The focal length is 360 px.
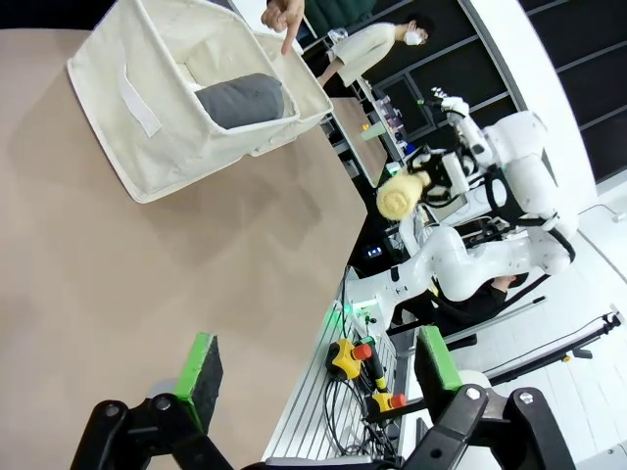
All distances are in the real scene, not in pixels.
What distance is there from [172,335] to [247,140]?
0.245 meters

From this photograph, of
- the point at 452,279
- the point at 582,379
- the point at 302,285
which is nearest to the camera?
the point at 302,285

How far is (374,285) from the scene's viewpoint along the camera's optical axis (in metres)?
1.082

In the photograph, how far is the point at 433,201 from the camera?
0.762 m

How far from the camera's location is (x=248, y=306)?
0.466m

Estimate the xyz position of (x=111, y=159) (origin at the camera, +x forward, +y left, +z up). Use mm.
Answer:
(347, 224, 91)

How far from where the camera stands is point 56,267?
254mm

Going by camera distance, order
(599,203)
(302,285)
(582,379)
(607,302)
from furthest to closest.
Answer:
(599,203) → (607,302) → (582,379) → (302,285)

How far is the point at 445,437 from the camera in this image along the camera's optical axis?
73mm

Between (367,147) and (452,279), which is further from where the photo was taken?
(367,147)

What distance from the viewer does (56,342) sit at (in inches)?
8.97

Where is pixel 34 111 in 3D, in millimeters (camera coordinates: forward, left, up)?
(271, 287, 135)

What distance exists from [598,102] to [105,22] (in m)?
4.657

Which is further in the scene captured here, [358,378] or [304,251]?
[358,378]

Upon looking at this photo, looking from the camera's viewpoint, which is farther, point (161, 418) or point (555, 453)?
point (161, 418)

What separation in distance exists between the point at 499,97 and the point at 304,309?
4157mm

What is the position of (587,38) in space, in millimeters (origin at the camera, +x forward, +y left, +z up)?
(2693, -3169, 2325)

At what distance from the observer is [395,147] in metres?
4.597

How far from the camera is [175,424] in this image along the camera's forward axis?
88 millimetres

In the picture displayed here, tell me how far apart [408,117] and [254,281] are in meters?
4.173

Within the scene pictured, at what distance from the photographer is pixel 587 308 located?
2.243 meters

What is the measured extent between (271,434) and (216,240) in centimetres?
26.2

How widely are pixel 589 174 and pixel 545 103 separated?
1.024 metres
